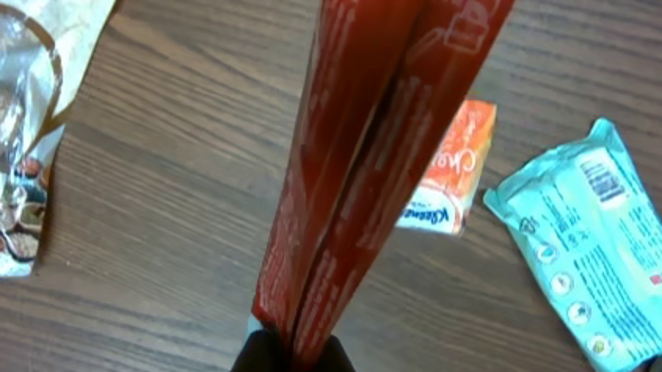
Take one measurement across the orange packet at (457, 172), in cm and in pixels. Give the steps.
True size ~ 7.5 cm
Edges: (426, 231), (494, 105)
Size in the image = sqrt((494 - 426)**2 + (231 - 105)**2) = 143 px
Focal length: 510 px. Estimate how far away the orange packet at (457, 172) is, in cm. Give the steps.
Depth = focal length * true size / size in the image = 510 * 7.5 / 143 = 26.7 cm
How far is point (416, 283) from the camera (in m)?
0.302
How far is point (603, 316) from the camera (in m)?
0.265
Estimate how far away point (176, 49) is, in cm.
30.9
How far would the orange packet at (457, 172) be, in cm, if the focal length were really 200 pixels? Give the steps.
Depth = focal length * true size / size in the image = 200 * 7.5 / 143 = 10.5 cm
